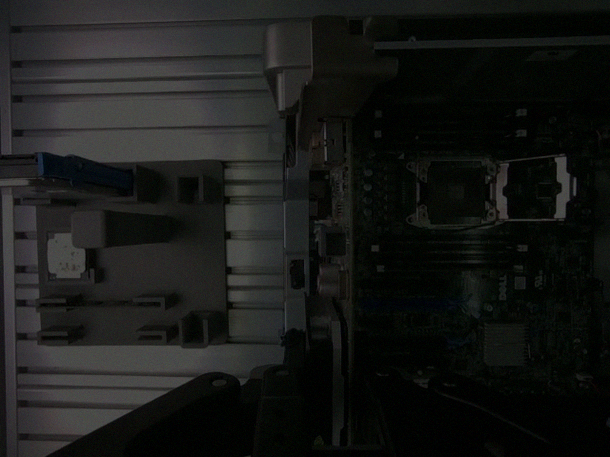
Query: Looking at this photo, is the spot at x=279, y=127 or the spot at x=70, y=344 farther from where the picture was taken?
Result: the spot at x=70, y=344
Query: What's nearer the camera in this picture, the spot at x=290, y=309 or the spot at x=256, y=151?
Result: the spot at x=290, y=309
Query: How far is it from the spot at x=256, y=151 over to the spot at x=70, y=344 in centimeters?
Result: 30.1 cm
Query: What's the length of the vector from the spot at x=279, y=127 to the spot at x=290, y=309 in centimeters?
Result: 12.7 cm
